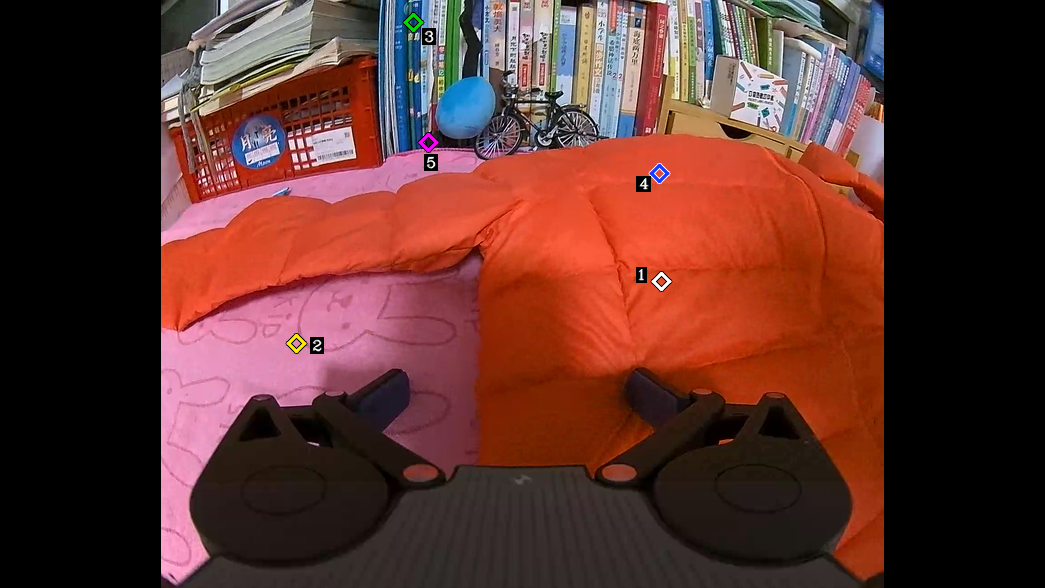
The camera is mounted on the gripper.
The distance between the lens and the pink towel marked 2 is 16 cm.
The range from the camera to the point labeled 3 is 27 cm.
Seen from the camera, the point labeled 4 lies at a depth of 18 cm.
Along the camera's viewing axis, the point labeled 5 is 38 cm out.
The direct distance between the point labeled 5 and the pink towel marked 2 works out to 30 cm.
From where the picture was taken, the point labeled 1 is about 15 cm away.
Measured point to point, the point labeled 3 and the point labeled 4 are 32 cm apart.
